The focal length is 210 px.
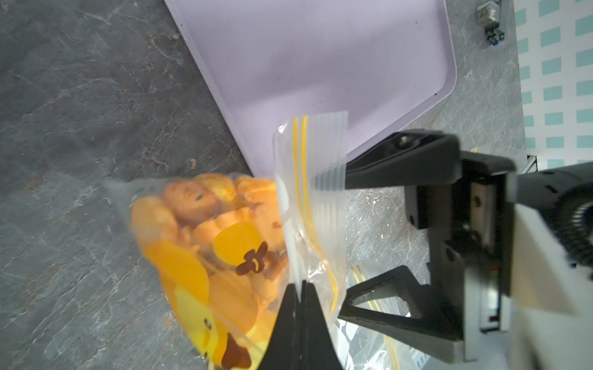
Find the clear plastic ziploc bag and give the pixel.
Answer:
[314, 179]

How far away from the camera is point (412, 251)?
0.351 metres

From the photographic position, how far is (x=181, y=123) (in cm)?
18.6

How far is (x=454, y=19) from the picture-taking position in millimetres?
356

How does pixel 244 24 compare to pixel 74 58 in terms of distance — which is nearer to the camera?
pixel 74 58

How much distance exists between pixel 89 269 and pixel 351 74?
31.7 centimetres

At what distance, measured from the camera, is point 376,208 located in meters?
0.305

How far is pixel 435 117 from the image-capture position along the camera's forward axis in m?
0.352

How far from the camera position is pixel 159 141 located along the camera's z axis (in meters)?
0.179

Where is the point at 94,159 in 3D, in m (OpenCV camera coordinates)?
(-0.160, -0.014, 0.161)

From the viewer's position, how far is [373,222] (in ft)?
0.999

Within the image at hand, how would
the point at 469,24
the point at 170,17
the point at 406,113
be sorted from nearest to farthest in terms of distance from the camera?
the point at 170,17, the point at 406,113, the point at 469,24

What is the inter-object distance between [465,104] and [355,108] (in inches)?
10.81

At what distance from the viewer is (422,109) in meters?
0.325

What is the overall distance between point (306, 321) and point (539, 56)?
30.17 inches

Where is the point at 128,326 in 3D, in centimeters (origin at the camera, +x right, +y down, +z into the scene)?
(-14.8, 12.0, 18.0)

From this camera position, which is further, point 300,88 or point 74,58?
point 300,88

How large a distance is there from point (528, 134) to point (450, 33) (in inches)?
17.51
